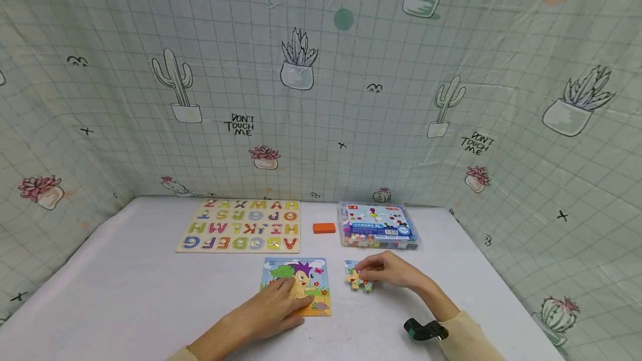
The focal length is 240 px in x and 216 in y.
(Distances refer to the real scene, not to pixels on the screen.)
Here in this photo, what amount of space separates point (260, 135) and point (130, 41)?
1.001 ft

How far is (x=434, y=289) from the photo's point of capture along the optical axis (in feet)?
1.441

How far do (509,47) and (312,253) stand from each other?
0.667 m

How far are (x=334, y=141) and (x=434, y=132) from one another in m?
0.259

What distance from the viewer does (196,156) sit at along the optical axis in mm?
623

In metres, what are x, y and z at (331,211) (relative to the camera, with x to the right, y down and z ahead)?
(0.044, 0.103, 0.753)

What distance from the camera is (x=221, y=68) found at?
19.94 inches

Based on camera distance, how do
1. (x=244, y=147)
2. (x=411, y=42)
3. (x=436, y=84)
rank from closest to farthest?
1. (x=411, y=42)
2. (x=436, y=84)
3. (x=244, y=147)

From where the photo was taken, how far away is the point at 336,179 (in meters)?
0.715

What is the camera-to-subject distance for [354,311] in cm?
50.0

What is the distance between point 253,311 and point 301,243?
26.4 centimetres

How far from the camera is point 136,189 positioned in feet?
2.340

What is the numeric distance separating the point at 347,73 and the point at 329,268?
0.492 meters

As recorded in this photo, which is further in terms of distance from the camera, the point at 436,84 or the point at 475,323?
the point at 436,84

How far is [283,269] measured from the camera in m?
0.567

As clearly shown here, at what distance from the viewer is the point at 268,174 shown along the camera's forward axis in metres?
0.708

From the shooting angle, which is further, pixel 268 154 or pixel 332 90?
pixel 268 154

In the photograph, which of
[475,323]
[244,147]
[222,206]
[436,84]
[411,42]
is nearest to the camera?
[475,323]

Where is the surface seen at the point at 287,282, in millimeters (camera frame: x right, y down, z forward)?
(-62, 229, 496)

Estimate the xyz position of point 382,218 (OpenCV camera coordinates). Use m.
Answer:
(0.185, 0.118, 0.697)

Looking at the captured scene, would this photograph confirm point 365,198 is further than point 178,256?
Yes

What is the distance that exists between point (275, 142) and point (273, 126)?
0.048 metres

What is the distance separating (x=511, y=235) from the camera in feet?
1.931
